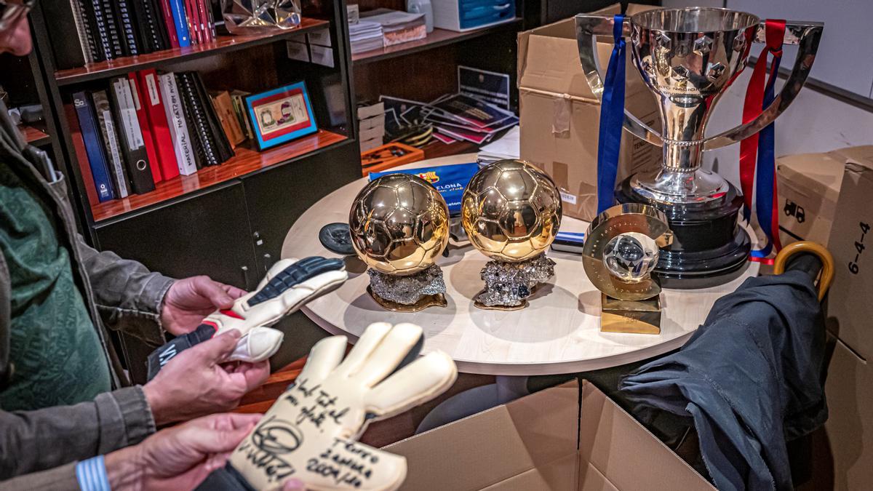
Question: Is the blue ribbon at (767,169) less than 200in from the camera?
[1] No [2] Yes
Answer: 2

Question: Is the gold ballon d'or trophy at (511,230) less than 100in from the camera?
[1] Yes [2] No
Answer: 1

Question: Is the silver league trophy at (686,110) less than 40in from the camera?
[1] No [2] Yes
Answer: 1

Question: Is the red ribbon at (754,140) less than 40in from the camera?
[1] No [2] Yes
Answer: 1

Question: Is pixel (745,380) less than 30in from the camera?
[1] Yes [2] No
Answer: 2

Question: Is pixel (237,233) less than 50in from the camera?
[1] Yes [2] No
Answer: 2

